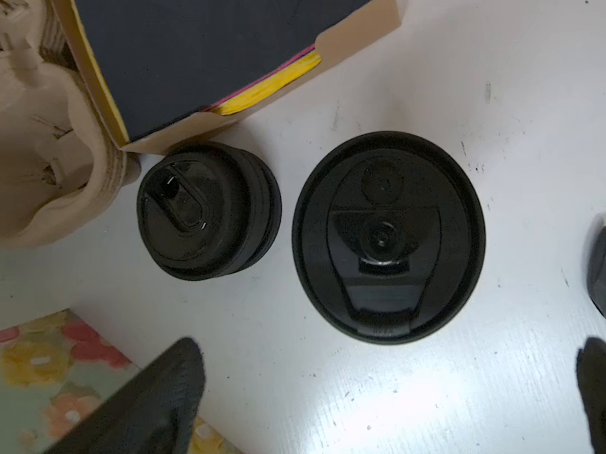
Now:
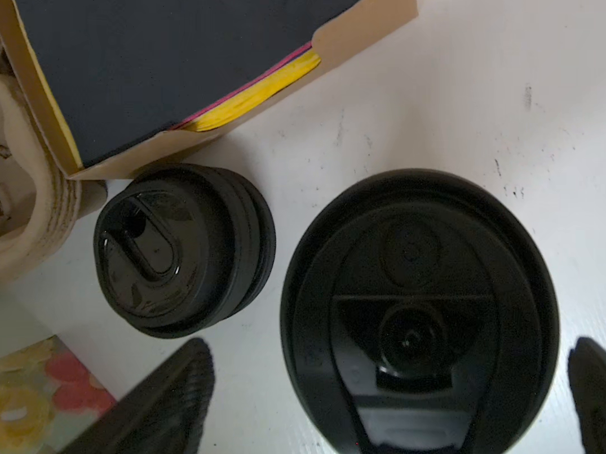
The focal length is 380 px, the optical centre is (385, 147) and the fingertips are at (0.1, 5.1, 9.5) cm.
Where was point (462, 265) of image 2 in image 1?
[417, 190]
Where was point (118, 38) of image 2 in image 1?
[160, 39]
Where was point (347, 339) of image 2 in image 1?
[339, 240]
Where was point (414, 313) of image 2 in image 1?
[384, 222]
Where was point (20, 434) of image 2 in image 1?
[46, 373]
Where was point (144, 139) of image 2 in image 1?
[180, 119]
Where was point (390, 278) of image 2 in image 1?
[368, 199]
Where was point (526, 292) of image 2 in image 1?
[459, 207]
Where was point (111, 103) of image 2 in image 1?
[153, 91]
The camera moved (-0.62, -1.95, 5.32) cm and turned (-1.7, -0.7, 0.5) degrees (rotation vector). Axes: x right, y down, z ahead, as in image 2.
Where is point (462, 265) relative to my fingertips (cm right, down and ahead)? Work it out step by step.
Same point in image 1: (417, 190)
Lens distortion: small
Without the rotation = (417, 190) rotated by (1.7, 0.7, -0.5) degrees = (422, 178)
Shift in y = 178 − 265 = -87 px
Pixels from centre = 178 − 147 = 31 px
Depth = (focal length × move down − pixels from centre × move ahead) / shift = (380 × (-1.95) − 31 × 5.32) / (-87) = (-741 − 164.92) / (-87) = -905.92 / (-87) = 10.4 cm
Right of the camera ≈ 2.1 cm
Down from the camera ≈ 3.0 cm
From the fingertips = (right, down, depth) − fingertips = (2.1, 3.0, 10.4) − (0.1, 5.1, 9.5) = (2.0, -2.1, 0.9) cm
Would the fingertips close on that exact spot? no
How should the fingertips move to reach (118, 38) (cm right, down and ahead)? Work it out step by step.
Same point in image 1: (160, 39)
Lens distortion: small
Without the rotation = (160, 39) rotated by (1.7, 0.7, -0.5) degrees = (163, 29)
Shift in x = 163 − 118 = 45 px
Pixels from centre = 163 − 385 = -222 px
Depth = (focal length × move right − pixels from centre × move ahead) / shift = (380 × (-0.62) − (-222) × 5.32) / 45 = (-235.6 − (-1181.04)) / 45 = 945.44 / 45 = 21.0 cm
Right of the camera ≈ -14.9 cm
Down from the camera ≈ -5.6 cm
From the fingertips = (right, down, depth) − fingertips = (-14.9, -5.6, 21.0) − (0.1, 5.1, 9.5) = (-15.0, -10.7, 11.5) cm
Would the fingertips close on that exact spot? no
